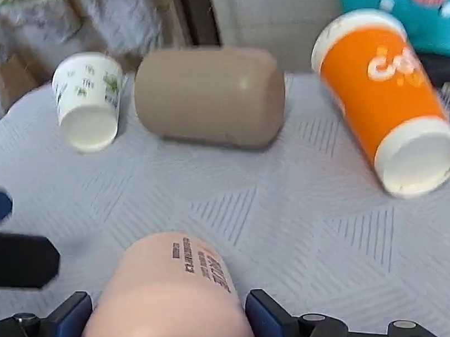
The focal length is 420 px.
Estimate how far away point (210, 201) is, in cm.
29.5
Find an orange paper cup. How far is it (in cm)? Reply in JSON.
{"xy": [384, 98], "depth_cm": 23.7}
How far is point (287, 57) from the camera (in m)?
0.985
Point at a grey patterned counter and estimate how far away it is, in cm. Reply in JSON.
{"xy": [439, 292], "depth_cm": 19.6}
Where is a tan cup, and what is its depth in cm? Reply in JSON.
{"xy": [210, 103], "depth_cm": 29.7}
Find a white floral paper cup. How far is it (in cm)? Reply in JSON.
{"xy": [88, 103], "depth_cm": 34.6}
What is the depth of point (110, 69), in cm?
38.9
